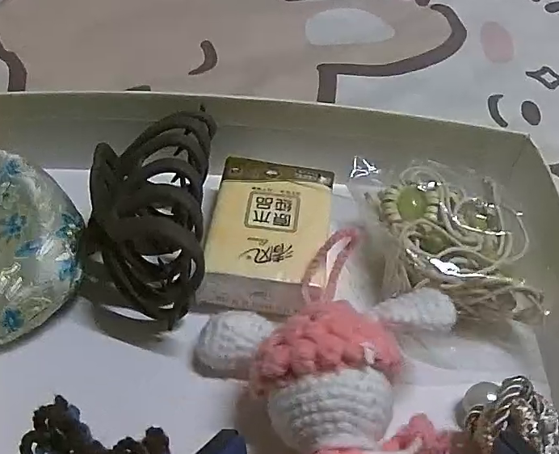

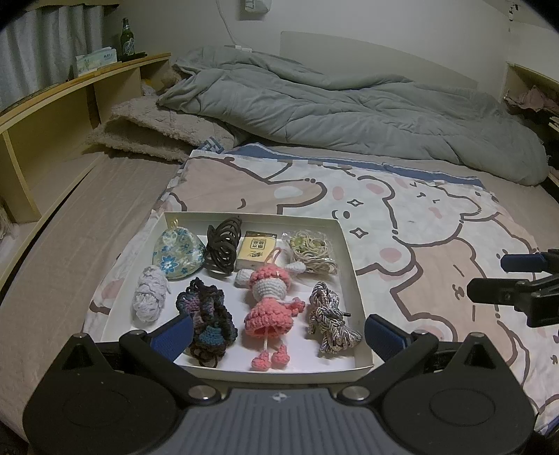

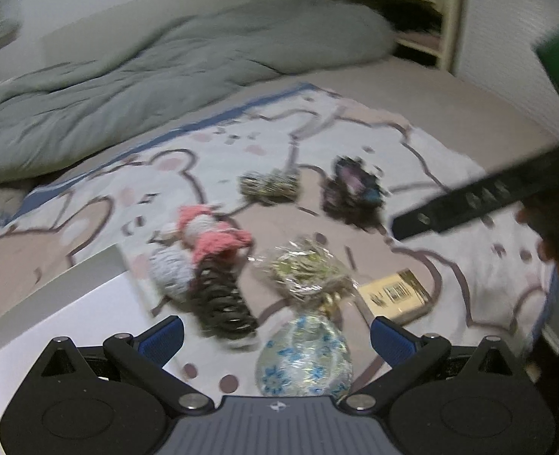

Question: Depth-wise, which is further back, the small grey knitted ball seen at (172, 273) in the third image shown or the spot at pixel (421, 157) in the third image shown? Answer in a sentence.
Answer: Of the two, the small grey knitted ball seen at (172, 273) in the third image shown and the spot at pixel (421, 157) in the third image shown, the farther is the spot at pixel (421, 157) in the third image shown.

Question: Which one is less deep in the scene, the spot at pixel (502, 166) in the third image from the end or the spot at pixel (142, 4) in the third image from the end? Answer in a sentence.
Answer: Of the spot at pixel (502, 166) in the third image from the end and the spot at pixel (142, 4) in the third image from the end, the camera is closer to the spot at pixel (502, 166) in the third image from the end.

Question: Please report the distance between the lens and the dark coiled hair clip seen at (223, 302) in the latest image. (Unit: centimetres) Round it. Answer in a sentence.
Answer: The camera sees the dark coiled hair clip seen at (223, 302) in the latest image at a depth of 25 centimetres.

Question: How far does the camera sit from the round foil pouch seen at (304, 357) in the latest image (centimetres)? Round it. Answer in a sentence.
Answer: The camera sees the round foil pouch seen at (304, 357) in the latest image at a depth of 23 centimetres.

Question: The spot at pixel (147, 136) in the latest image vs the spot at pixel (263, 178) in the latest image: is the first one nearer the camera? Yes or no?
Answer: no

